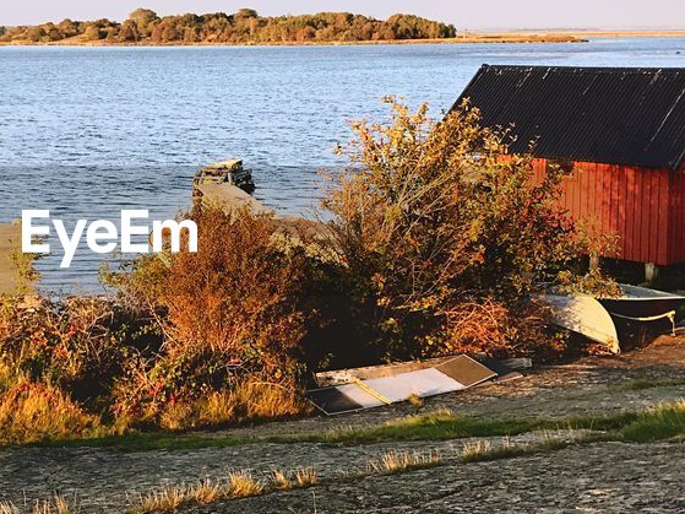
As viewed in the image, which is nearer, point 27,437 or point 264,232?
point 27,437

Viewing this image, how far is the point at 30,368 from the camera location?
1644 cm

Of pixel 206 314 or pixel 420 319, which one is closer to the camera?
pixel 206 314

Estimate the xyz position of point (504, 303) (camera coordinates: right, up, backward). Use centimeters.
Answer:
(283, -82, -2060)

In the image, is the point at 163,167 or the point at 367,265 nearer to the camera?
the point at 367,265

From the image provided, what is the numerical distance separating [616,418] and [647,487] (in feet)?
12.7

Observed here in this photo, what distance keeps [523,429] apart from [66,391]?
6551 mm

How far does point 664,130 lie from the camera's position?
28363 mm

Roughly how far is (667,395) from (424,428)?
325 centimetres

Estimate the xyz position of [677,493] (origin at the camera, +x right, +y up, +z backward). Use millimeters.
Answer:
(2586, -1843, -9272)

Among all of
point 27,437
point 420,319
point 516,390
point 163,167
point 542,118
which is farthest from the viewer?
point 163,167

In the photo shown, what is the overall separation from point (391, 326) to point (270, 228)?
282 centimetres

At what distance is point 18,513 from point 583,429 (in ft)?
20.3

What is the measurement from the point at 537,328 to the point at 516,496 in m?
11.2

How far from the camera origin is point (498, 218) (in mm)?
21511

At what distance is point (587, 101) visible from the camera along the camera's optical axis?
30.1m

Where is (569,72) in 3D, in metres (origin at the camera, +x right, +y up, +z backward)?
(6.06, 4.97, -31.43)

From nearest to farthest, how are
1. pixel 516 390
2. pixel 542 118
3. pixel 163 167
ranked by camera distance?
pixel 516 390
pixel 542 118
pixel 163 167

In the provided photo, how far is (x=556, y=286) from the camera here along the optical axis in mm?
22435

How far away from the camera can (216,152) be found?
7464 cm

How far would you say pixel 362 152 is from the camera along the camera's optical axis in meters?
21.9

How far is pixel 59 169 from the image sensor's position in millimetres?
65987

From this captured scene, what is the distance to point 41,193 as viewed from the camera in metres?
57.1
